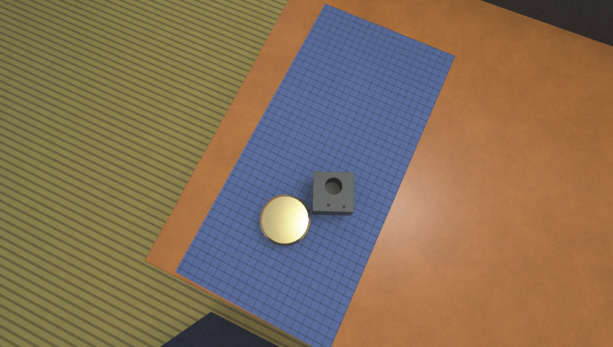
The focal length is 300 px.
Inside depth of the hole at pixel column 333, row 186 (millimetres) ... 38mm
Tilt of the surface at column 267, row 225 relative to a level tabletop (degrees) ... 0°
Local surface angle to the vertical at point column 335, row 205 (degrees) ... 90°
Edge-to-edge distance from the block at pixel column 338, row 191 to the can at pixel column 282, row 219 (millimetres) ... 4mm
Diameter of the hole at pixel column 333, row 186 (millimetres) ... 28mm
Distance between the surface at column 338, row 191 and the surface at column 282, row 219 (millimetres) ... 108mm
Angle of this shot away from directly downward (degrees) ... 13°
